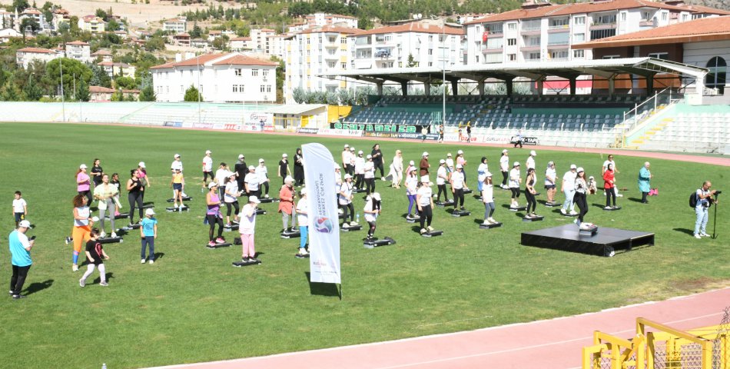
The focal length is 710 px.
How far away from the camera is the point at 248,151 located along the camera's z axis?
1917 inches

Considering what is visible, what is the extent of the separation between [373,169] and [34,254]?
12.7 meters

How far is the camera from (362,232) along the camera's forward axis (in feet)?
69.4

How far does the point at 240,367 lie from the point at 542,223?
1407cm

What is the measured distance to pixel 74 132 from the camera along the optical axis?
70.4 metres

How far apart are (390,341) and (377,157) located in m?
19.2

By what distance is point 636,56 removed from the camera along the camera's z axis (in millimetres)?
58094

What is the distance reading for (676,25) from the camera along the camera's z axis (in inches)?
2304

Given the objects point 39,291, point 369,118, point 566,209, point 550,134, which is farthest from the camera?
point 369,118

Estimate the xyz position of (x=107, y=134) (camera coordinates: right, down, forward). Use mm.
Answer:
(-24783, -4838, 68312)

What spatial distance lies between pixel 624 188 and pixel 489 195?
10647 mm

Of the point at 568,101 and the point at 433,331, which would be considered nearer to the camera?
the point at 433,331

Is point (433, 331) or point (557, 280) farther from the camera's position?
point (557, 280)

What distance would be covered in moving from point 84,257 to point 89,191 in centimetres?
580

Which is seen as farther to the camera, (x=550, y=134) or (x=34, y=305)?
(x=550, y=134)

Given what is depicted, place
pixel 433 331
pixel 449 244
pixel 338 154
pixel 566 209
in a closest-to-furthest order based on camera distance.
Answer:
pixel 433 331
pixel 449 244
pixel 566 209
pixel 338 154

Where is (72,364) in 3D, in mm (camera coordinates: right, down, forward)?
(-4536, 2783, 11023)

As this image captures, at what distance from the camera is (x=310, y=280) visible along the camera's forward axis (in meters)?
14.8

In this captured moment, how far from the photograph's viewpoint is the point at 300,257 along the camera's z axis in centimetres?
1800

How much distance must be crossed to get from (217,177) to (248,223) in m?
7.21

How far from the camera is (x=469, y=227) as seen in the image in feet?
72.0

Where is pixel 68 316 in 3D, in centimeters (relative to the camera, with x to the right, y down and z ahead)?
(-557, 247, 1332)

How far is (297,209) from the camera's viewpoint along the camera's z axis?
18.1 m
